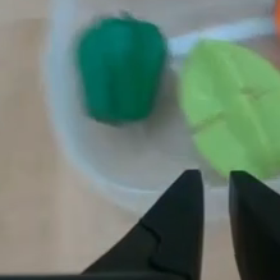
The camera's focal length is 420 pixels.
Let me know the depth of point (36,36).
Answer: around 271 mm
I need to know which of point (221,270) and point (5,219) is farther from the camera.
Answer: point (5,219)
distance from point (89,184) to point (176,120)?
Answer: around 59 mm
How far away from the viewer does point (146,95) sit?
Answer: around 201 mm
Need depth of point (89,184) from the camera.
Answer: around 227 mm
